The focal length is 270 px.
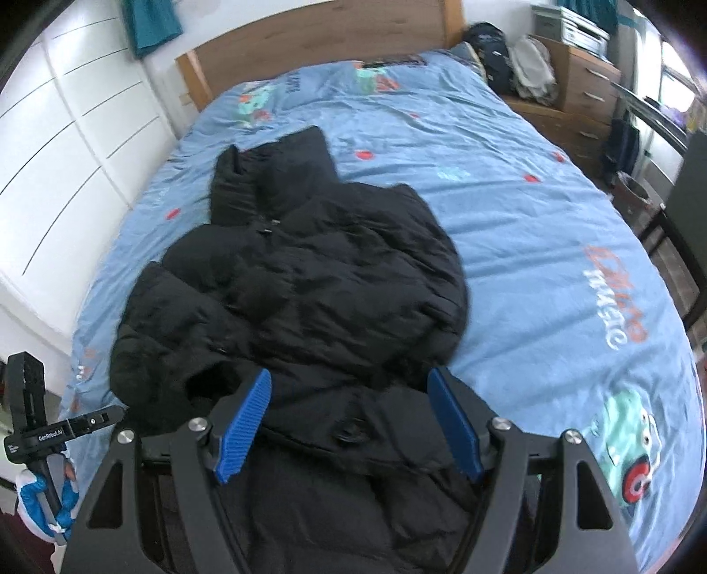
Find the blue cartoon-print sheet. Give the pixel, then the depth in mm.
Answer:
(530,230), 376 mm

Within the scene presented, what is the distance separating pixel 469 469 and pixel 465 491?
0.165 m

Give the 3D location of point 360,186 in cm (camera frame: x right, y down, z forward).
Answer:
(1.6, -17.6, 40.7)

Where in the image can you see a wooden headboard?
(327, 39)

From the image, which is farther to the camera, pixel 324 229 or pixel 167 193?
pixel 167 193

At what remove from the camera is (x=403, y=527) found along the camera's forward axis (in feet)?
0.527

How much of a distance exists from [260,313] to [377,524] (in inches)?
9.19

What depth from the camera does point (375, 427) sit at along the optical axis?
199 millimetres

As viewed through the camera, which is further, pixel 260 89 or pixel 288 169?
pixel 260 89

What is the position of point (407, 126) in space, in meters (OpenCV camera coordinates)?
(0.155, -0.469, 0.628)

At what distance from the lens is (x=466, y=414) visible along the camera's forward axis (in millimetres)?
77

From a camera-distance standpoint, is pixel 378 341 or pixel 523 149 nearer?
pixel 378 341

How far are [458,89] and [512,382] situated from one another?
1.093 metres

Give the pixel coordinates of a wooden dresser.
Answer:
(583, 88)

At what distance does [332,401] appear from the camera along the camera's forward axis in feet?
0.760

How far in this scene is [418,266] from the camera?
0.292 metres

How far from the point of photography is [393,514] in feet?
0.561

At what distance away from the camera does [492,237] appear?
38.0cm

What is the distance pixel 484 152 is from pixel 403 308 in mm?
530

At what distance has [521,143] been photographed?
548 millimetres
